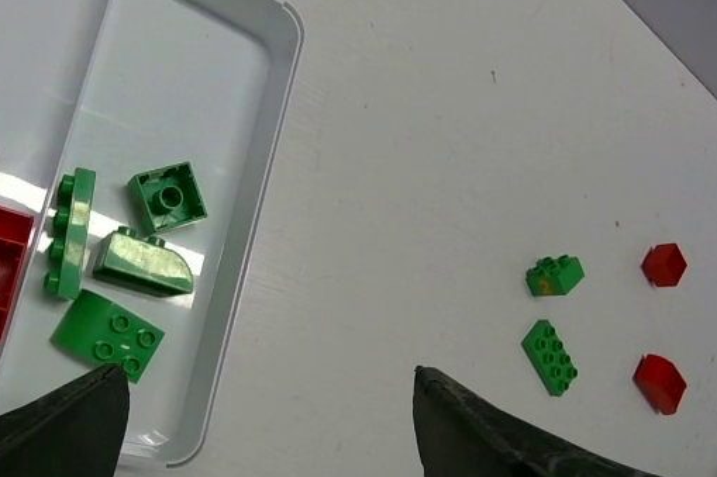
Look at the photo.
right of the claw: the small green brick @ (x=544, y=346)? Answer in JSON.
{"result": true}
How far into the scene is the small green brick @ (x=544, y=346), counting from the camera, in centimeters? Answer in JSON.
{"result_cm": 46.8}
